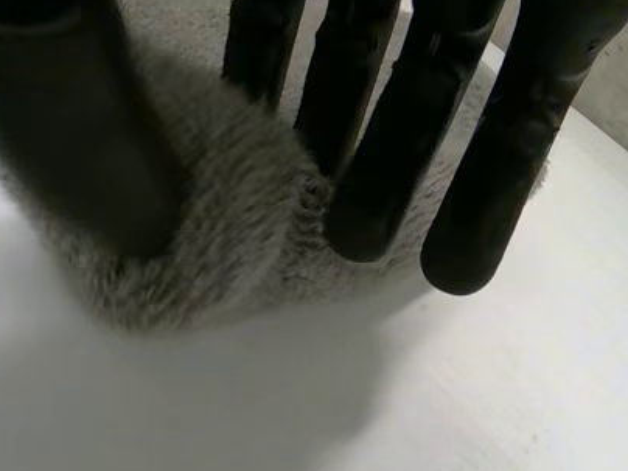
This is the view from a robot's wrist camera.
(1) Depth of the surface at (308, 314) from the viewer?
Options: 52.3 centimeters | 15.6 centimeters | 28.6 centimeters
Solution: 28.6 centimeters
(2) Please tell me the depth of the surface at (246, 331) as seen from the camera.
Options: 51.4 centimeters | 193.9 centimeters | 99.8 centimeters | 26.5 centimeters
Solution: 26.5 centimeters
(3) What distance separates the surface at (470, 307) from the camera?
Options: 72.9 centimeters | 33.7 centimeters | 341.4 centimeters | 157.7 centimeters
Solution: 33.7 centimeters
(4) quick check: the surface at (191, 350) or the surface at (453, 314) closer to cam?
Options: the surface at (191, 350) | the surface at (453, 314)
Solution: the surface at (191, 350)
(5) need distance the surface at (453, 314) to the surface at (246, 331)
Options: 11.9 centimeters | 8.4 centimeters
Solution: 11.9 centimeters
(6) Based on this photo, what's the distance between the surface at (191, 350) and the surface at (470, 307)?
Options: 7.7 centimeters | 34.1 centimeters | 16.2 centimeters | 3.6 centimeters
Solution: 16.2 centimeters
